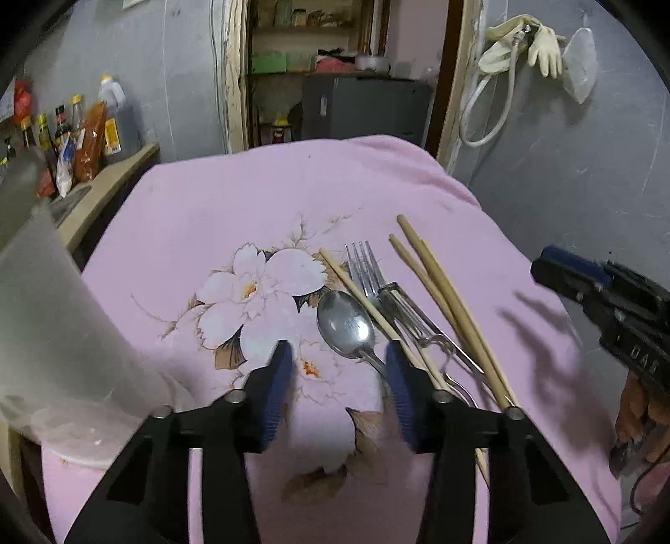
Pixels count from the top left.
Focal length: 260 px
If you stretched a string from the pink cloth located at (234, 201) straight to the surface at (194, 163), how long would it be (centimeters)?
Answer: 16
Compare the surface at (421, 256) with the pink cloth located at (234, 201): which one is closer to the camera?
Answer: surface at (421, 256)
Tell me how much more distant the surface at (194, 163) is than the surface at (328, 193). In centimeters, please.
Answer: 5
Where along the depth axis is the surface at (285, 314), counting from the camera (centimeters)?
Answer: 17
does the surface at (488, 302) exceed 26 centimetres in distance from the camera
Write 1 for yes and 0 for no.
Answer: 0
